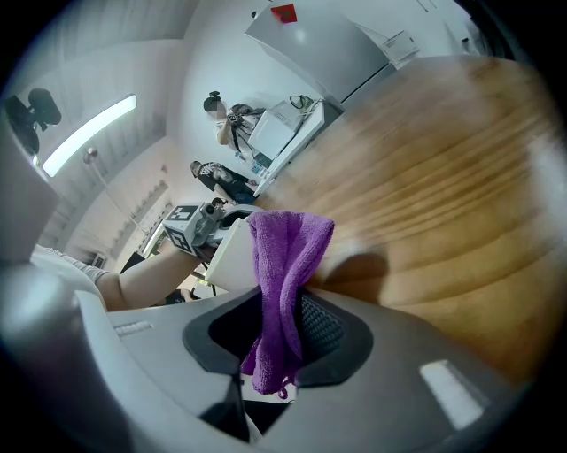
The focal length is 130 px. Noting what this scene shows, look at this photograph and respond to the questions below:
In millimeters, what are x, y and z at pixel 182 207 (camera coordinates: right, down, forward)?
(-194, -31, 225)

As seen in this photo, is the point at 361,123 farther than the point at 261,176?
No

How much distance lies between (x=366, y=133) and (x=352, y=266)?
236mm

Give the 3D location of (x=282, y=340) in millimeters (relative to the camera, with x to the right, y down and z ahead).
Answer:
(0, 90, 83)

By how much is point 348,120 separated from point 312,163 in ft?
0.521

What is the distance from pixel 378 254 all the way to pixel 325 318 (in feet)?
0.222

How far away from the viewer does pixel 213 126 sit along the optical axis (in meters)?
1.649

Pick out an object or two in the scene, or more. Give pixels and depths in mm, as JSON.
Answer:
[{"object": "cloth", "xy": [283, 257], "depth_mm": 103}]

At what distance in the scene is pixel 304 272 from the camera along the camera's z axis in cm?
9.6

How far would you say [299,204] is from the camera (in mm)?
263

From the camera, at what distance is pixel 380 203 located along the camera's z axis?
0.113 meters

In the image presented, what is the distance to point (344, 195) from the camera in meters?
0.167

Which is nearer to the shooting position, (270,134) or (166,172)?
(270,134)

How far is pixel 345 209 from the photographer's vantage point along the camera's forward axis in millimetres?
152

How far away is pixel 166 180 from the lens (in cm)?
299.9

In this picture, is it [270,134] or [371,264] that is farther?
[270,134]

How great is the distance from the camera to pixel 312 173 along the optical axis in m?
0.296

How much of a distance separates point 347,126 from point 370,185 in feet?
0.810
